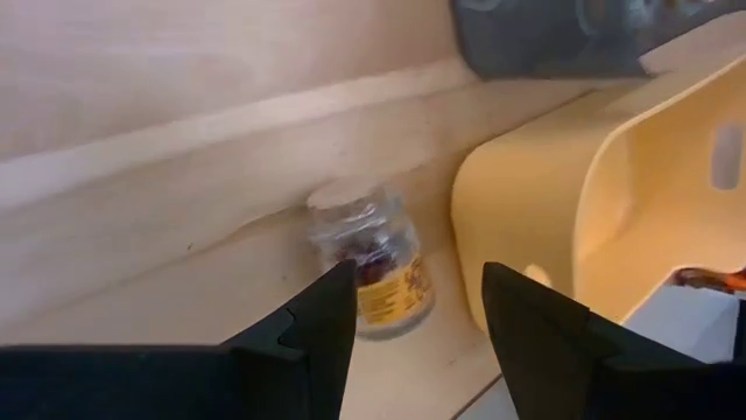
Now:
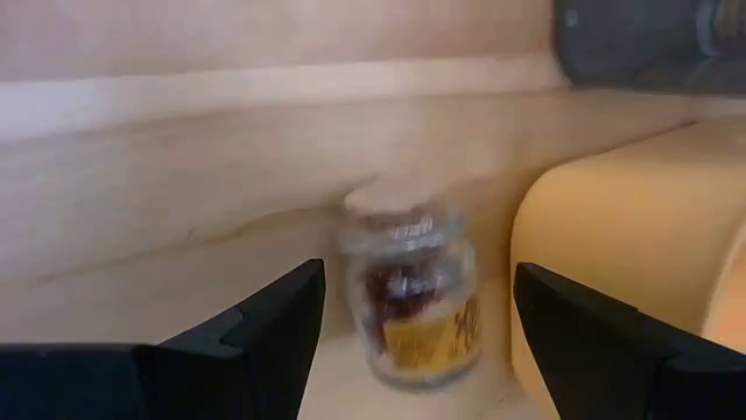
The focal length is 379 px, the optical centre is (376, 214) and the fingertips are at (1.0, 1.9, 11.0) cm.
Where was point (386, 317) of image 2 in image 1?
[353, 284]
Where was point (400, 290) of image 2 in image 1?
[360, 261]
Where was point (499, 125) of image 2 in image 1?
[425, 121]
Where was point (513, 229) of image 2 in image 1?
[451, 199]
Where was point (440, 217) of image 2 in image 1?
[380, 202]
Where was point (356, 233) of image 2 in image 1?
[320, 225]
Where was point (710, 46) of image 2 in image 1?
[588, 26]
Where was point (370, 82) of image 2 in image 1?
[313, 105]
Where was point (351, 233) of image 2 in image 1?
[316, 226]
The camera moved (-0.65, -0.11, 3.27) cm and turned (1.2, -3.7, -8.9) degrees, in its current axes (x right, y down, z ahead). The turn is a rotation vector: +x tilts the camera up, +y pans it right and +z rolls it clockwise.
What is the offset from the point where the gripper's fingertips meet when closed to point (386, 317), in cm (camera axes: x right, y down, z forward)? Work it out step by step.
Same point in image 1: (353, 284)
Lens distortion: small
With the camera's turn undone = (353, 284) rotated by (-1.2, 3.7, 8.9) degrees = (366, 289)
Shift in y = 289 - 317 = -28 px
Pixels from centre = 289 - 214 = 75 px
Depth = (focal length * move down - pixels from centre * move ahead) / shift = (379 * (-0.11) - 75 * 3.27) / (-28) = (-41.69 - 245.25) / (-28) = -286.94 / (-28) = 10.2 cm
Right of the camera = (x - centre x) * depth / focal length = (386 - 376) * 10.2 / 379 = 0.3 cm
Down from the camera = (y - centre y) * depth / focal length = (317 - 214) * 10.2 / 379 = 2.8 cm
From the fingertips = (right, down, depth) - fingertips = (0.3, 2.8, 10.2) - (1.0, 1.9, 11.0) = (-0.7, 0.9, -0.8) cm
If I closed now, would that point be between the fingertips? yes
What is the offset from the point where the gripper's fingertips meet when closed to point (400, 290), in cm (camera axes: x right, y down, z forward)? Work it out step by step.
Same point in image 1: (360, 261)
Lens distortion: small
With the camera's turn undone = (360, 261) rotated by (-1.2, 3.7, 8.9) degrees = (377, 268)
Shift in x = 377 - 400 = -23 px
Pixels from centre = 377 - 376 = 1 px
Depth = (focal length * move right - pixels from centre * move ahead) / shift = (379 * (-0.65) - 1 * 3.27) / (-23) = (-246.35 - 3.27) / (-23) = -249.62 / (-23) = 10.9 cm
Right of the camera = (x - centre x) * depth / focal length = (400 - 376) * 10.9 / 379 = 0.7 cm
Down from the camera = (y - centre y) * depth / focal length = (290 - 214) * 10.9 / 379 = 2.2 cm
From the fingertips = (right, down, depth) - fingertips = (0.7, 2.2, 10.9) - (1.0, 1.9, 11.0) = (-0.3, 0.3, -0.1) cm
If I closed now, would that point be between the fingertips? yes
